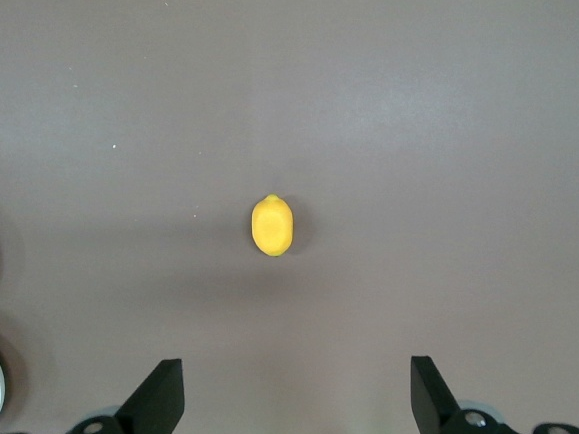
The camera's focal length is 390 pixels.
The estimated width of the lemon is 62 mm.
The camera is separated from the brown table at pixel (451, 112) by 572 mm.
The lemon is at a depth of 551 mm.
